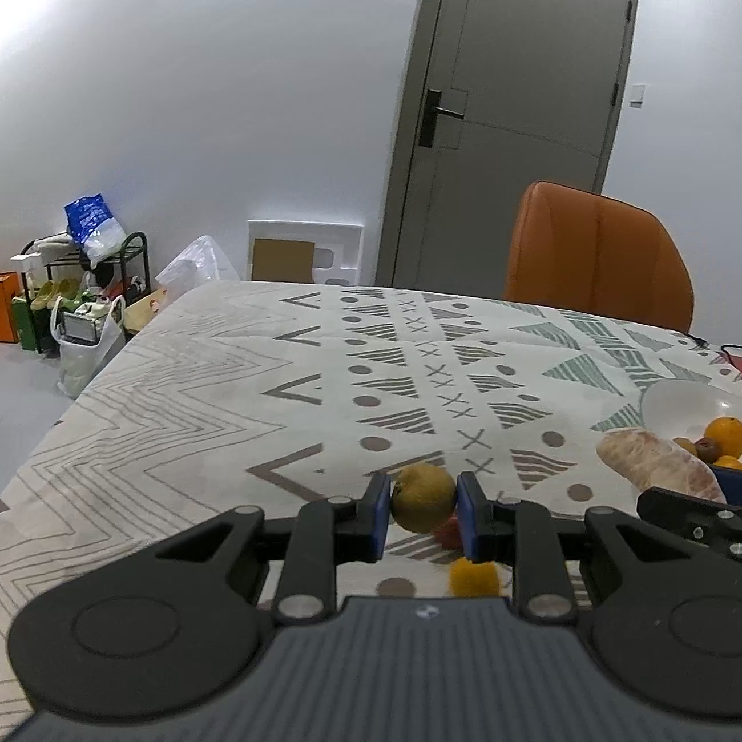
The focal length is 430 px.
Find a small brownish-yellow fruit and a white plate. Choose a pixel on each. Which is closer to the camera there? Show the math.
Small brownish-yellow fruit: pixel (424, 488), depth ≈ 13.0 cm
White plate: pixel (678, 408), depth ≈ 31.6 cm
Compare the depths: 13.0 < 31.6
Closer: small brownish-yellow fruit
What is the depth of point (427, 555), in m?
0.199
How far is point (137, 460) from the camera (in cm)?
20.3
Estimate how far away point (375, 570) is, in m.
0.187
